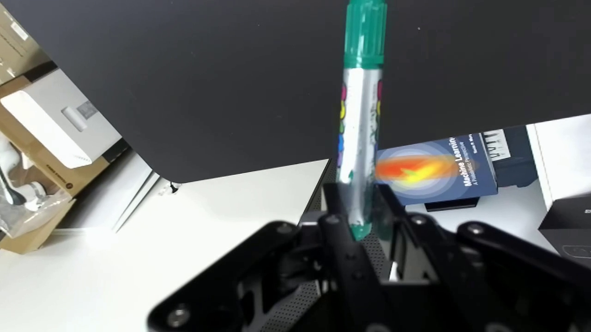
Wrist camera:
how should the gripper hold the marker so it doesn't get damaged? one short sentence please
grip it firmly around the barrel without squeezing too hard, and avoid pulling on the cap.
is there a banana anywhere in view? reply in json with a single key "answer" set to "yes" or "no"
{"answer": "no"}
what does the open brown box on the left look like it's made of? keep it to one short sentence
it looks like it's made of cardboard.
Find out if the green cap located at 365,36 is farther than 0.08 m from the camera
yes
